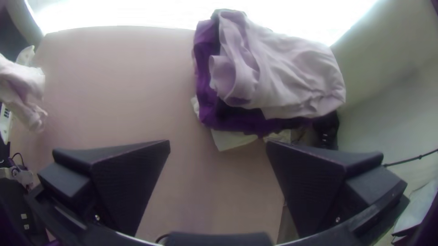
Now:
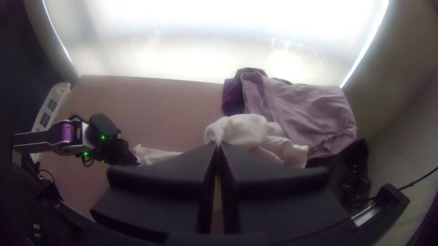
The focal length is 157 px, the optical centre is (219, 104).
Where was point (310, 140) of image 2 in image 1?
[296, 95]
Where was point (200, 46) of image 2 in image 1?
out of view
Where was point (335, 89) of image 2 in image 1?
[323, 46]
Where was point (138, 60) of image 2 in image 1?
[104, 9]
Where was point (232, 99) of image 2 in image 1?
[205, 41]
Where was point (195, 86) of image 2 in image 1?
[163, 32]
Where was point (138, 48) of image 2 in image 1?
out of view
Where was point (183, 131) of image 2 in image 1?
[147, 81]
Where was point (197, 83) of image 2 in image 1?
[166, 28]
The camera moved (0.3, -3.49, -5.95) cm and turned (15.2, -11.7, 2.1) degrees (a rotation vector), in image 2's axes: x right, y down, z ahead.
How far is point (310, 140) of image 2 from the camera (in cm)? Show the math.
In image 1: (296, 95)
Lens distortion: too large to triangulate
Depth by eye ≈ 29.8 cm
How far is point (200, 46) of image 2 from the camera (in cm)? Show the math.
In image 1: out of view, so can't triangulate
Depth by eye ≈ 63.2 cm
